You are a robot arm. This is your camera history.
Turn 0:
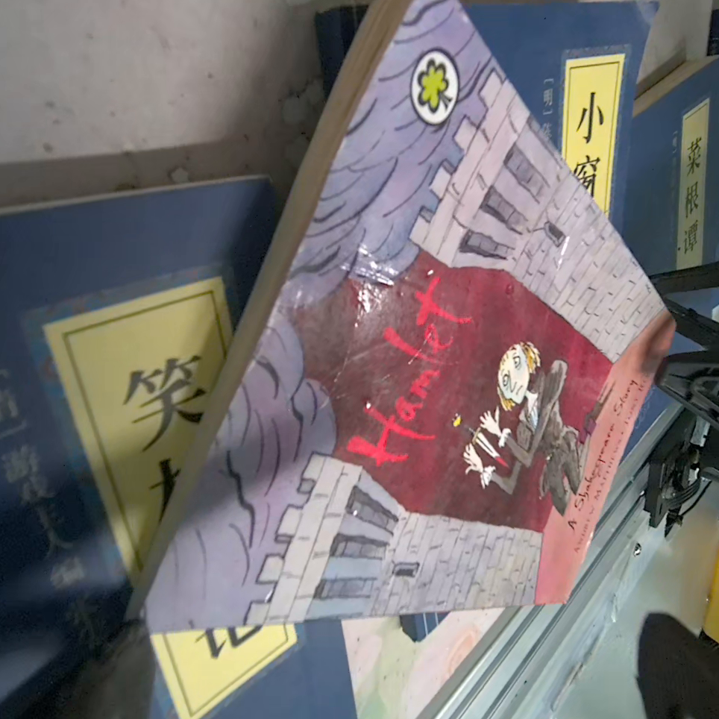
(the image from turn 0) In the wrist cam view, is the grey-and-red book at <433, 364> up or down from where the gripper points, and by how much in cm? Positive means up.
3

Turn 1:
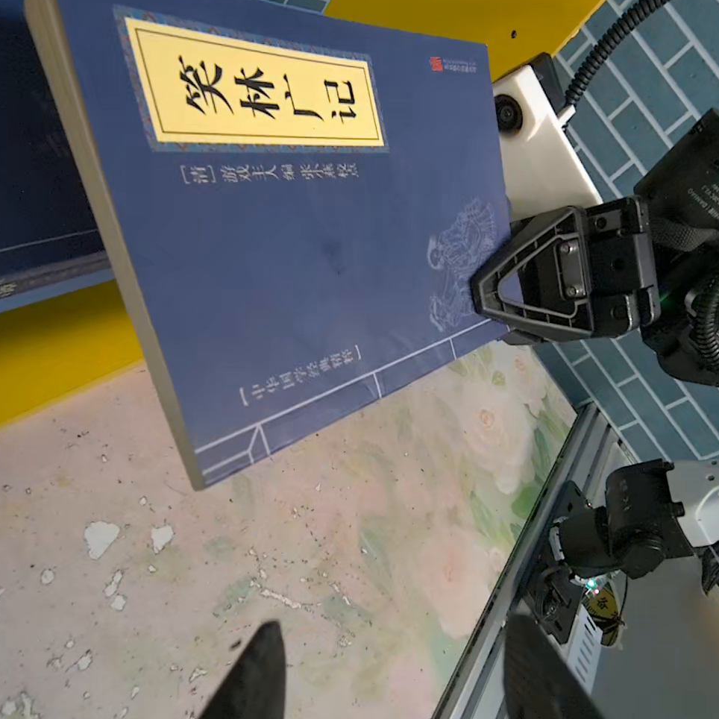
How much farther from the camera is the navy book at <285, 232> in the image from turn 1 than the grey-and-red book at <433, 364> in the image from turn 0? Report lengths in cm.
4

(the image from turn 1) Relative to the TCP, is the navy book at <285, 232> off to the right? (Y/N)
N.

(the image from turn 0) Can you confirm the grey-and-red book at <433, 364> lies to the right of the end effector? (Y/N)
Y.

